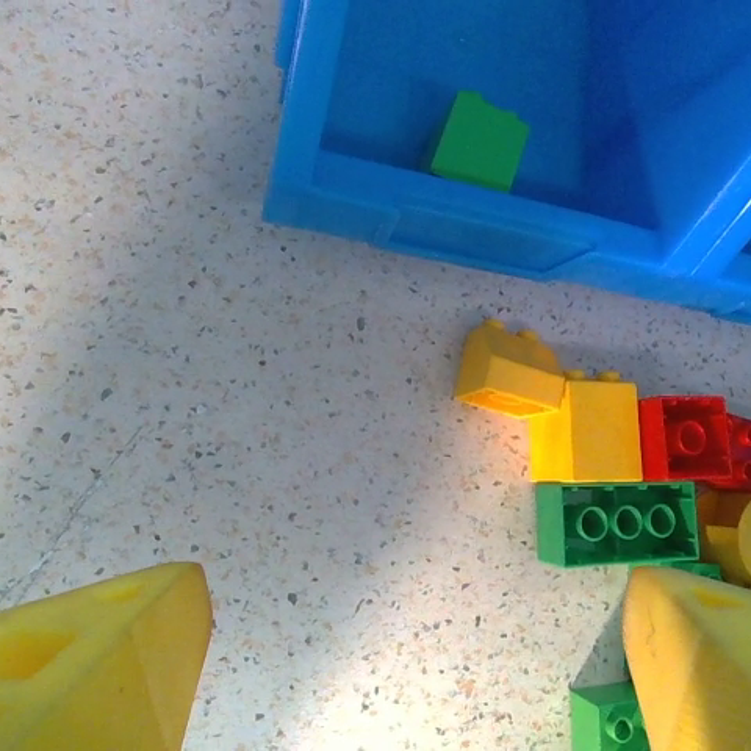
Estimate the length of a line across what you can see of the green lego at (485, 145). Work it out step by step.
Physical span ≈ 3.2 cm
Opposite edges: (443, 128), (519, 160)
Span in pixels = √((519 − 443)² + (160 − 128)²) = 82 px
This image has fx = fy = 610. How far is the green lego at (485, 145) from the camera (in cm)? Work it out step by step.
Depth = focal length × physical span / span in pixels = 610 × 3.2 / 82 = 23.8 cm
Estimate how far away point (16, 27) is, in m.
0.219
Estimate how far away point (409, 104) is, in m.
0.258
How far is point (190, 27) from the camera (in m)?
0.238
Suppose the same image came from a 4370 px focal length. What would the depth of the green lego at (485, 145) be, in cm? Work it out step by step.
Depth = focal length × physical span / span in pixels = 4370 × 3.2 / 82 = 170.5 cm
